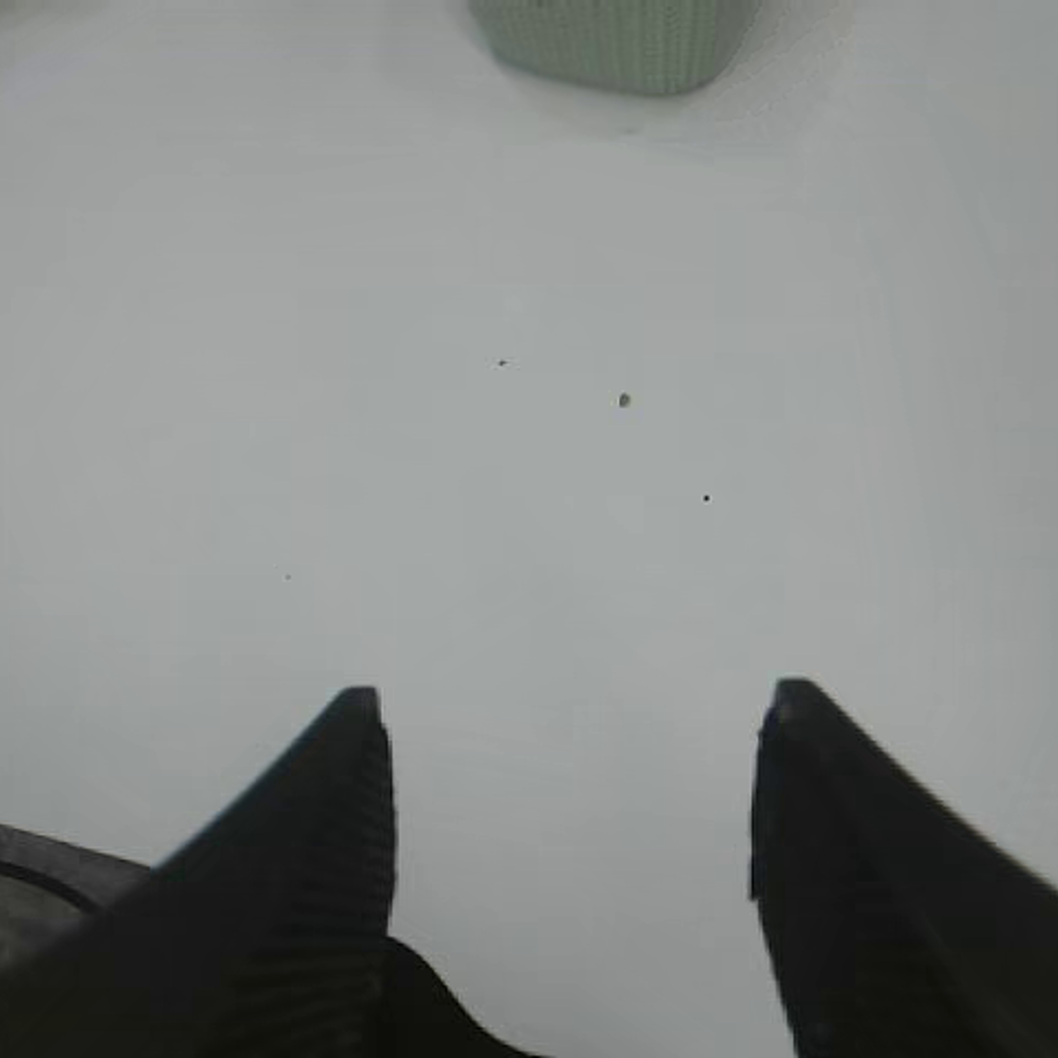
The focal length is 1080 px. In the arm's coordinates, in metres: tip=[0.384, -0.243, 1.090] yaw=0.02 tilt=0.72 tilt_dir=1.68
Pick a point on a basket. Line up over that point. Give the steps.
Basket: at (607, 40)
Where the gripper would land: (617, 780)
Gap right in the picture: about 0.003 m
Gap up in the picture: about 0.328 m
Picture right, in the arm's axes = (cos(yaw), sin(yaw)) = (cos(0.02), sin(0.02)) = (1.000, 0.020)
Picture up, in the arm's axes = (-sin(yaw), cos(yaw)) = (-0.020, 1.000)
Move = gap right * picture right + gap up * picture up = 0.003 * (1.000, 0.020) + 0.328 * (-0.020, 1.000) = (-0.004, 0.328) m
Goal = tip + move = (0.384, -0.243) + (-0.004, 0.328) = (0.380, 0.085) m
Distance to move = sqrt((-0.004)^2 + 0.328^2) = 0.328 m
Lined up to begin with (within 0.02 m)? 0.328 >= 0.02, so no
